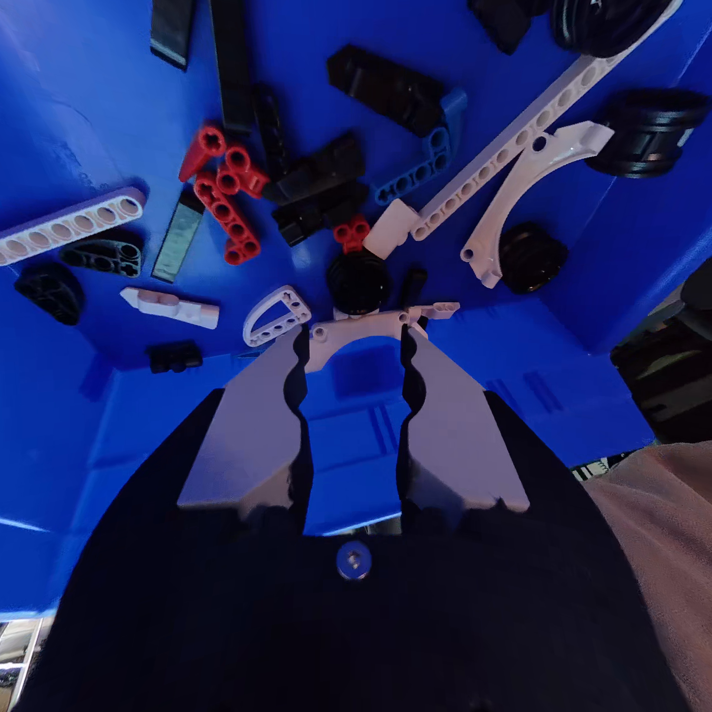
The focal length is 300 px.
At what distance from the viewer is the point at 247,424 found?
0.081m

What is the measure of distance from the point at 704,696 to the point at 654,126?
0.277 m

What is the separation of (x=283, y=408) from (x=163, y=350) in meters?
0.108

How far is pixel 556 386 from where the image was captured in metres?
0.164

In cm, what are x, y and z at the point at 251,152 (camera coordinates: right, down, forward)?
(-3.5, -6.8, 10.0)

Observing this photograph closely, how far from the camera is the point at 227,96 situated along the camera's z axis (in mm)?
84

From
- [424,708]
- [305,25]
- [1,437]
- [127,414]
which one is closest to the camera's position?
[424,708]

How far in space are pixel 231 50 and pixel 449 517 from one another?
0.417ft

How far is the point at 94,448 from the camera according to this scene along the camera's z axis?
0.138 meters

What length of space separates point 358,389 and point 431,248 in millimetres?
83

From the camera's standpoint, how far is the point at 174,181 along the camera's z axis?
103 mm

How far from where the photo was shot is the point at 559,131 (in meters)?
0.116

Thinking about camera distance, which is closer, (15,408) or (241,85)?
(241,85)

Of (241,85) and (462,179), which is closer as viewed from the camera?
(241,85)

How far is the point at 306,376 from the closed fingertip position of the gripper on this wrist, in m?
0.042

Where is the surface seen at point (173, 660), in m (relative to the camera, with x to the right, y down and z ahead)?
(-0.024, 0.041, 0.040)

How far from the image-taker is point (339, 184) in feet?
0.369

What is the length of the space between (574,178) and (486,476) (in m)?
0.149

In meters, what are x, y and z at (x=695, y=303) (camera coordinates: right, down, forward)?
(0.281, -0.043, 0.248)

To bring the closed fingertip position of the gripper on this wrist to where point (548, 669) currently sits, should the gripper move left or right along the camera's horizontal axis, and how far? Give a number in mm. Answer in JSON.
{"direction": "right", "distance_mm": 26}

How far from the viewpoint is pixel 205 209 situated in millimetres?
112

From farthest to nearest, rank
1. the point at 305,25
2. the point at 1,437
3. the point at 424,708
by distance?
1. the point at 1,437
2. the point at 305,25
3. the point at 424,708

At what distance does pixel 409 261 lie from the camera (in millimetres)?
154

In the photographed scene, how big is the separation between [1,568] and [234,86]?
17.1 cm

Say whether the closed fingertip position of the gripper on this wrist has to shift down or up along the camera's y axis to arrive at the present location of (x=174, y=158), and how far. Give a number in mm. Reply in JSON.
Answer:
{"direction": "up", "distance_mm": 50}

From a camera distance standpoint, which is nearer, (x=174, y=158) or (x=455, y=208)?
(x=174, y=158)

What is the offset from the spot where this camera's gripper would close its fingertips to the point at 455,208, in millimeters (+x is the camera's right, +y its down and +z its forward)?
(44, -50, -22)
